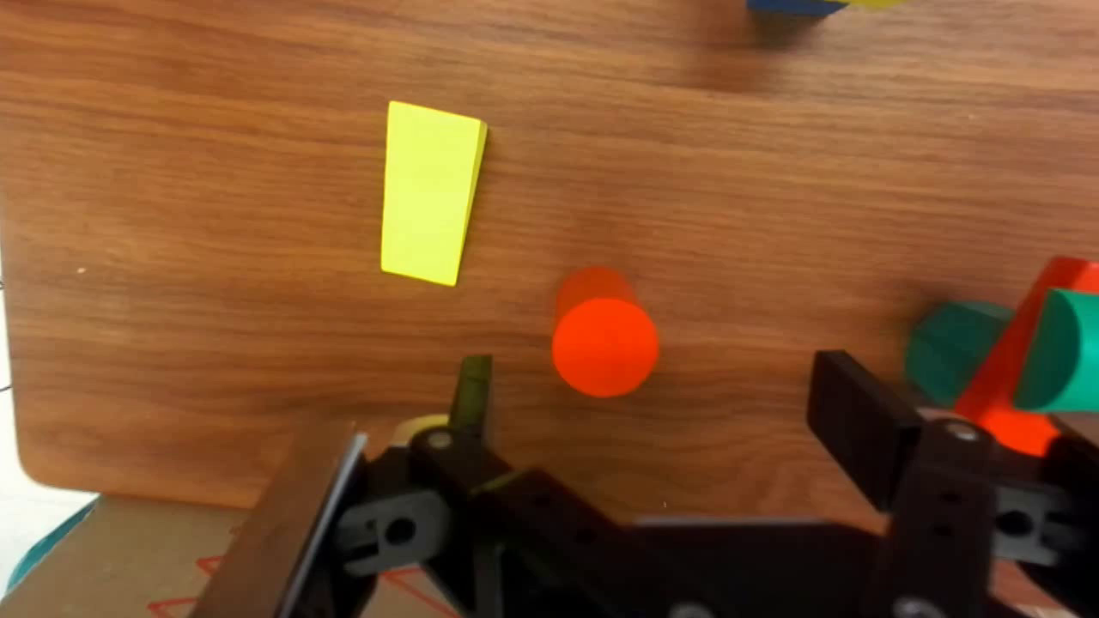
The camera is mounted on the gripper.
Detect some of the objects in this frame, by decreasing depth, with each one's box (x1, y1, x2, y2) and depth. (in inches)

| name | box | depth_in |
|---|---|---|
| cardboard box | [0, 497, 458, 618] | 10.0 |
| green cylinder | [905, 302, 1012, 409] | 8.7 |
| yellow wooden block | [380, 101, 488, 286] | 8.4 |
| red block | [955, 257, 1099, 456] | 7.3 |
| green cylinder | [1014, 289, 1099, 413] | 6.5 |

